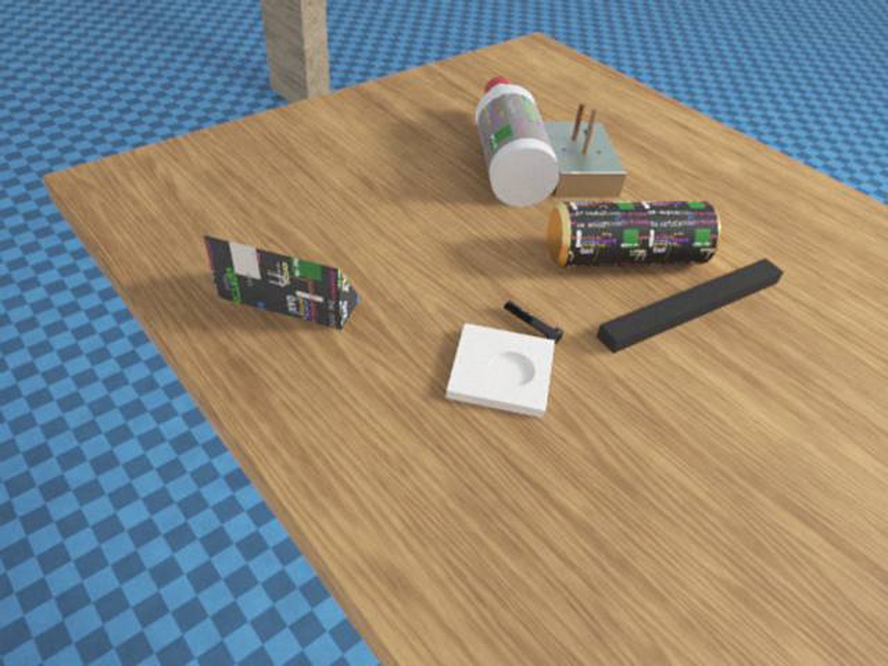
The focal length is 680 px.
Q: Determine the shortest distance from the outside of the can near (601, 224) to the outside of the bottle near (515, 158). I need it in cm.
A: 5.0
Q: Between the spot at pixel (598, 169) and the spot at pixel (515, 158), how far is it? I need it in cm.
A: 9.1
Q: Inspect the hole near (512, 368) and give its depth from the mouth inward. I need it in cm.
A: 0.5
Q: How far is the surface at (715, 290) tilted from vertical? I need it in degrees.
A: 89
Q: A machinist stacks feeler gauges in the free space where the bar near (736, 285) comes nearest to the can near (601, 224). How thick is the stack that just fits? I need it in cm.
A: 1.6
